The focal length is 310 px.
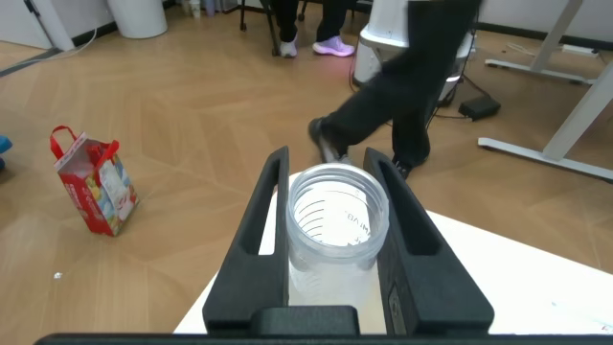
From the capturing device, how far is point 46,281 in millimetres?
936

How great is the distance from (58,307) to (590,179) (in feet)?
6.639

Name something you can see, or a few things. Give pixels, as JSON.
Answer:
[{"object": "clear wide-rimmed tube", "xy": [338, 225]}]

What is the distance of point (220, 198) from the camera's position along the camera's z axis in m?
1.194

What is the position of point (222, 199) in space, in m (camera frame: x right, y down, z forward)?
(-0.302, 0.109, 1.191)

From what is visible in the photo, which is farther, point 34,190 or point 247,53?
point 247,53

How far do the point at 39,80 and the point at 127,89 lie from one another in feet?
1.854

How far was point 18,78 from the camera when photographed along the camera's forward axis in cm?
181.8

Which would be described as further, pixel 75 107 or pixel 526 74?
pixel 526 74

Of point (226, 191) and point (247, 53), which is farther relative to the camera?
point (247, 53)

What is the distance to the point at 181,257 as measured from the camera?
100.8 centimetres

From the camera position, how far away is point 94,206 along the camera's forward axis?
949 millimetres

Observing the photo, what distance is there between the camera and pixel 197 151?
54.93 inches

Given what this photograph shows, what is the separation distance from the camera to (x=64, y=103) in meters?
1.647

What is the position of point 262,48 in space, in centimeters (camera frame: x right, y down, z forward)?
(-26.9, -86.7, 217.4)

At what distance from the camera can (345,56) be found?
82.98 inches

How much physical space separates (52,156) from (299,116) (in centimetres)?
113.2

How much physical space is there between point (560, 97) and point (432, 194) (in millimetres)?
1255
